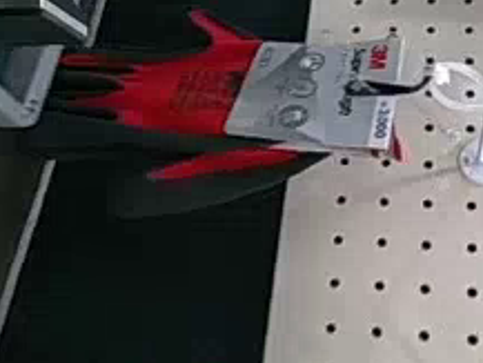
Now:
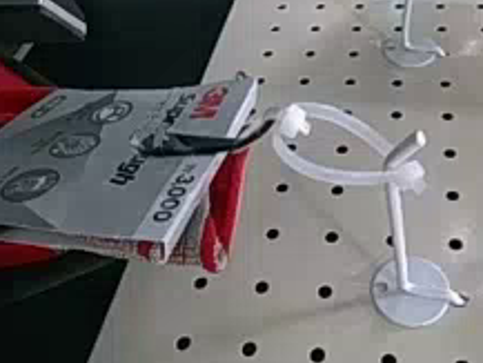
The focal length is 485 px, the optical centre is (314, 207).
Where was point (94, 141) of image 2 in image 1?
[313, 84]
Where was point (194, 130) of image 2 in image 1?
[376, 77]
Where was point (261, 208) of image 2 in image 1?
hidden
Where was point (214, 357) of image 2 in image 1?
[363, 207]
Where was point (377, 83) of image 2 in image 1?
[452, 1]
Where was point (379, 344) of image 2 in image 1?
[465, 195]
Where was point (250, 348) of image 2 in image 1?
[384, 201]
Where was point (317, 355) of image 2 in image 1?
[427, 203]
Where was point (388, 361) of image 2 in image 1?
[471, 206]
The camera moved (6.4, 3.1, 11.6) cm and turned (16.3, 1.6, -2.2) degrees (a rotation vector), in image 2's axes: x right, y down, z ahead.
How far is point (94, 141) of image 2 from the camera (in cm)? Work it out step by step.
In image 1: (313, 84)
Lens distortion: small
Without the rotation = (313, 84) rotated by (-16.3, -1.6, 2.2) degrees = (302, 224)
Shift in x = 302 - 94 = 208 px
Pixels from centre = 302 - 314 = -12 px
Depth = (focal length · move right - pixels from centre · move ahead) / shift = (485 · 6.4 - (-12) · 11.6) / 208 = (3104 - (-139.2)) / 208 = 3243.2 / 208 = 15.6 cm
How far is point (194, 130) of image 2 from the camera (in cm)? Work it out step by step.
In image 1: (376, 77)
Lens distortion: small
Without the rotation = (376, 77) rotated by (-16.3, -1.6, 2.2) degrees = (363, 220)
Shift in x = 363 - 194 = 169 px
Pixels from centre = 363 - 314 = 49 px
Depth = (focal length · move right - pixels from centre · move ahead) / shift = (485 · 6.4 - 49 · 11.6) / 169 = (3104 - 568.4) / 169 = 2535.6 / 169 = 15.0 cm
